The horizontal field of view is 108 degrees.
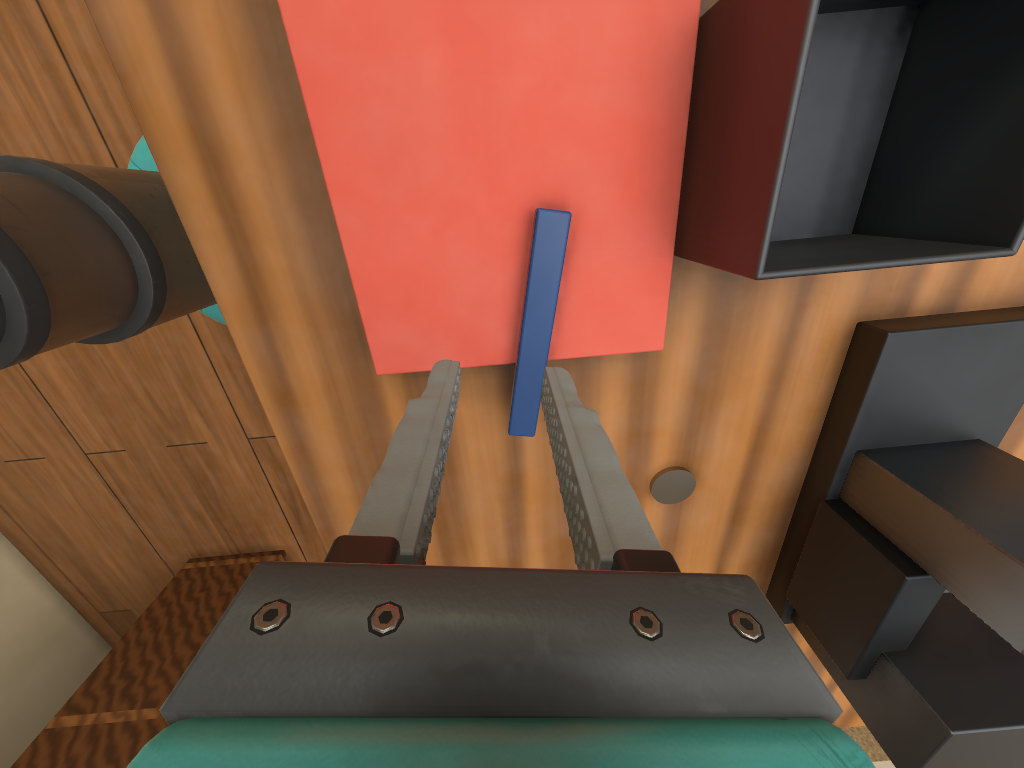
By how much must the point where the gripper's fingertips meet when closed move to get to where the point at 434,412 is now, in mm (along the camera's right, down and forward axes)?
(-20, 11, -47)

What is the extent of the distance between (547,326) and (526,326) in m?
0.01

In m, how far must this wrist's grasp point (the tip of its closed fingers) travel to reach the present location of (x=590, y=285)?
0.10

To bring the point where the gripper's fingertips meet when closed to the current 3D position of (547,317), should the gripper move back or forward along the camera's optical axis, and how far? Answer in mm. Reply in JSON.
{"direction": "forward", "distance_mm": 62}

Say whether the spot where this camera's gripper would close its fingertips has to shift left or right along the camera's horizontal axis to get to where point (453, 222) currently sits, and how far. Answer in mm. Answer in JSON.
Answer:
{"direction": "left", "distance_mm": 29}

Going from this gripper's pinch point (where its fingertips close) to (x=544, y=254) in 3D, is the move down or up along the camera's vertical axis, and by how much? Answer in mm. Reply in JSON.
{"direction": "up", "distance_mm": 73}

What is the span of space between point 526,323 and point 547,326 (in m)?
0.01

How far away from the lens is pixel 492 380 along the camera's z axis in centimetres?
28.6

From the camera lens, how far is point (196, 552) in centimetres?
139.0

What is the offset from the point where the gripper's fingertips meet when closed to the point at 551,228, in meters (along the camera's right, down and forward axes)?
(0.027, -0.085, 0.040)

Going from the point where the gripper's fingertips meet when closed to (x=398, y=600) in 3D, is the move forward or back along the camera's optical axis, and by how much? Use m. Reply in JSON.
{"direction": "back", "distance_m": 0.115}

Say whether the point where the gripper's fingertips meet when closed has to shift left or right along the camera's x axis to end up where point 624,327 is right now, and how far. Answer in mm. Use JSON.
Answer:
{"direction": "right", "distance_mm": 80}

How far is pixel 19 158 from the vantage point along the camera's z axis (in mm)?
296

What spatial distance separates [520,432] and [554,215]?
0.470 ft

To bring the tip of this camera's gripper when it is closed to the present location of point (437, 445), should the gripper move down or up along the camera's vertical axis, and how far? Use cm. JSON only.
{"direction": "down", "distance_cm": 1.9}

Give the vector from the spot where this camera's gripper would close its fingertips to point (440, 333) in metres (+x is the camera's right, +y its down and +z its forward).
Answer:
(-0.042, -0.032, 0.077)

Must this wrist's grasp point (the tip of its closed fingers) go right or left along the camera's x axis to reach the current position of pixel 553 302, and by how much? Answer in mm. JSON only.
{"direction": "right", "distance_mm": 30}

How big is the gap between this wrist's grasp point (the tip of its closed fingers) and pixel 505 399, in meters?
0.13

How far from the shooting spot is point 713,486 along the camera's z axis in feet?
1.12

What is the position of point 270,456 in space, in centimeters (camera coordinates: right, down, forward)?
(-79.0, 23.7, 121.5)
